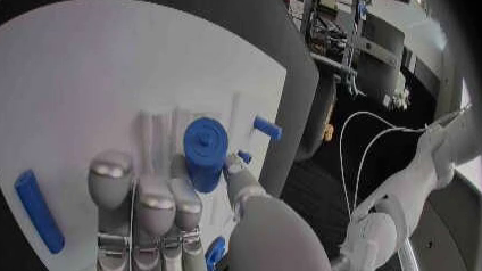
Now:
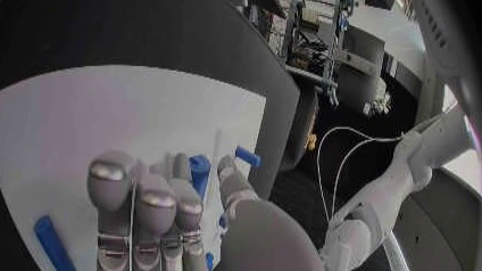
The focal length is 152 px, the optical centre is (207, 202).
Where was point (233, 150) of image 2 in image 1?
[251, 120]
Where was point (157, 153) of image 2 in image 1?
[163, 105]
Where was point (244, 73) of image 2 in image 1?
[264, 36]
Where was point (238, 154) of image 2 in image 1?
[256, 125]
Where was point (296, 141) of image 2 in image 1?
[313, 130]
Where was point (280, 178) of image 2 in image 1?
[295, 167]
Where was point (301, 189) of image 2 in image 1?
[317, 181]
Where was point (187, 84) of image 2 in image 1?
[199, 32]
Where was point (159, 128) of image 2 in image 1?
[166, 76]
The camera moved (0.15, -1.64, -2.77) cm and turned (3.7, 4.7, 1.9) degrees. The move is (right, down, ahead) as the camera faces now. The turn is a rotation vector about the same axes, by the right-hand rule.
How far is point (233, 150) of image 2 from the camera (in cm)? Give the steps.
In image 1: (251, 120)
Lens distortion: too large to triangulate
Depth by eye ~ 24.9 cm
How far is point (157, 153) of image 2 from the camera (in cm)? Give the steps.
In image 1: (163, 105)
Lens distortion: too large to triangulate
Depth by eye ~ 14.1 cm
